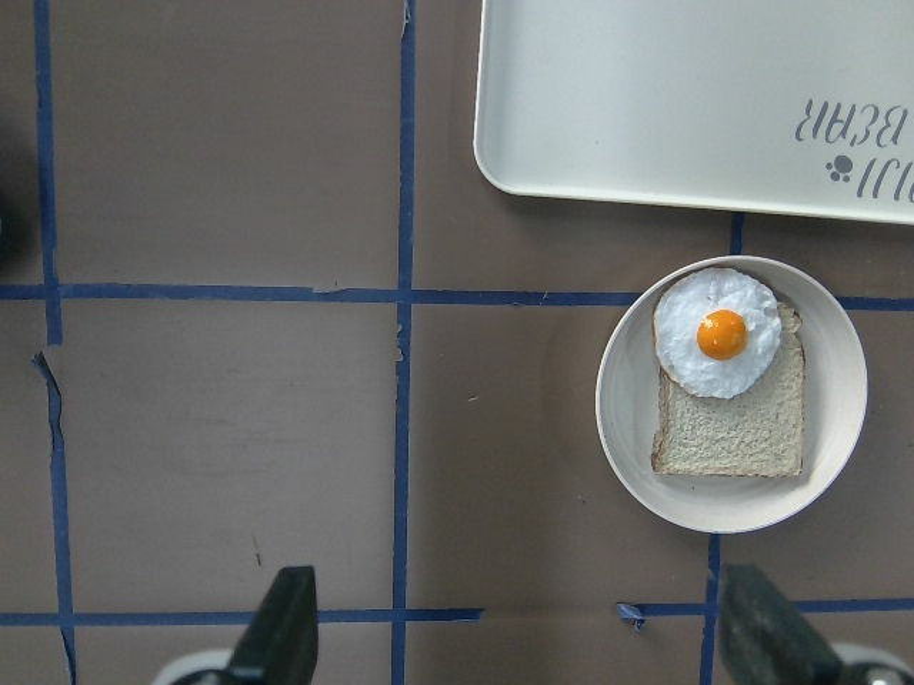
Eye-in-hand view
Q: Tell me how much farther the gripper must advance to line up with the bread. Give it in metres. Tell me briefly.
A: About 0.316 m, forward only.
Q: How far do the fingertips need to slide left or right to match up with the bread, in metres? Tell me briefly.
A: About 0.192 m right, I think.
